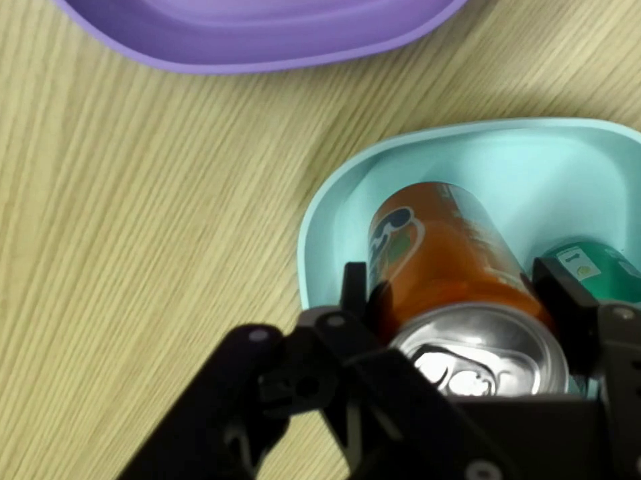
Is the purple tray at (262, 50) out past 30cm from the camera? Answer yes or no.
No.

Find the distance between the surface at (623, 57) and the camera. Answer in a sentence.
In this image, the depth of the surface at (623, 57) is roughly 20.8cm.

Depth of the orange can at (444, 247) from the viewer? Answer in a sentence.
Relative to the camera, the orange can at (444, 247) sits at a depth of 14.5cm.

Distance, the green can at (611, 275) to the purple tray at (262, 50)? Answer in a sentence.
In the real scene, the green can at (611, 275) and the purple tray at (262, 50) are separated by 18.2cm, point to point.

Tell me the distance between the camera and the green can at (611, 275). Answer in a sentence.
The camera sees the green can at (611, 275) at a depth of 21.3cm.

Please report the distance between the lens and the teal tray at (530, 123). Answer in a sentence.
The distance between the lens and the teal tray at (530, 123) is 19.5cm.

